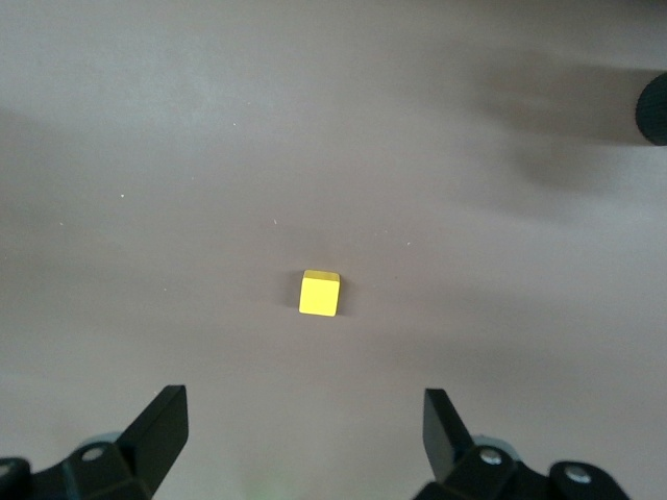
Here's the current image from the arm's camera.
### Distance of the surface at 421,358 from the lens? Give it in m. Round it.
Depth: 0.61 m.

### distance from camera to the surface at 199,171? Give it in m. Round it.
The camera is 0.56 m from the surface at 199,171.

### What's the z-distance of the surface at 240,381 from the camera? Give it in m. Round it.
Its depth is about 0.62 m.

